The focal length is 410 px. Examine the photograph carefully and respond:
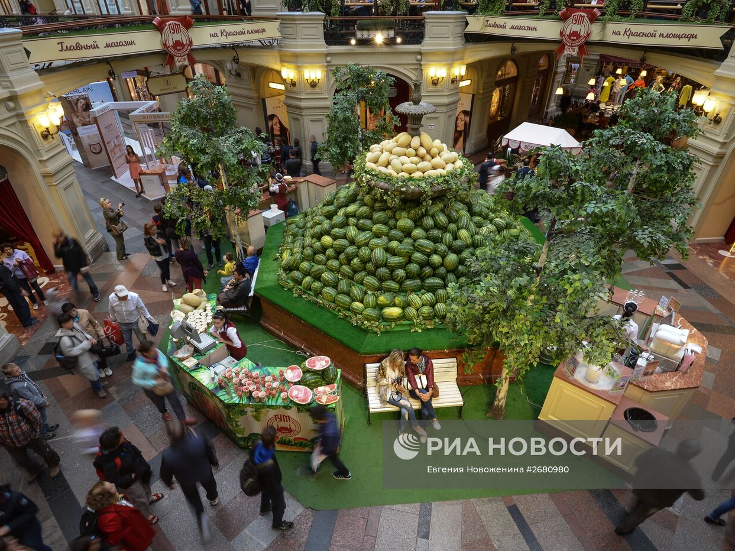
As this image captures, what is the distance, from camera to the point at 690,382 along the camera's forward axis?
594cm

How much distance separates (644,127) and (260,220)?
8764mm

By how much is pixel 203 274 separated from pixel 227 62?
12.2m

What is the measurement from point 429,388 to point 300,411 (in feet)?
6.58

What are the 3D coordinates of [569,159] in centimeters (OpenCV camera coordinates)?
(242, -139, 483)

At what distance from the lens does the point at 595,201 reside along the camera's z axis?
4807mm

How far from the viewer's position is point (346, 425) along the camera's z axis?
6.81m

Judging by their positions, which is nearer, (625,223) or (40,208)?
(625,223)

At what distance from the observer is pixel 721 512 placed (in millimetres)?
5162

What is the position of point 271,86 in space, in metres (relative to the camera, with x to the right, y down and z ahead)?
(-3.76, -7.45, 16.39)

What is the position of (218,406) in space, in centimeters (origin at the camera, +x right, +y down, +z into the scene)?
(-220, 194, 620)

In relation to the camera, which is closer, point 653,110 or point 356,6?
point 653,110

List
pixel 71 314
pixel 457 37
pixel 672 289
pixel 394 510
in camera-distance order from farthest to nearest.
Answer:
pixel 457 37, pixel 672 289, pixel 71 314, pixel 394 510

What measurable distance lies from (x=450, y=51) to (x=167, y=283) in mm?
11957

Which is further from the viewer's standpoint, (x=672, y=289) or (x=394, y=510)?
(x=672, y=289)

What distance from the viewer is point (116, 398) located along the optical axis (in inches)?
287

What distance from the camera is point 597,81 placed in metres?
23.1

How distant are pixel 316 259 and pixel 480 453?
15.1ft

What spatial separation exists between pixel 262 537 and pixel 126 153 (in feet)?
50.1

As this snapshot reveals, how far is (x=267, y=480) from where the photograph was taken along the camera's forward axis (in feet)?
15.5

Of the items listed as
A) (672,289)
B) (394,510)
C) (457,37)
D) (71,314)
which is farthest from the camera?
(457,37)

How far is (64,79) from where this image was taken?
1089 centimetres

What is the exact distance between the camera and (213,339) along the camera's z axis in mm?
6822
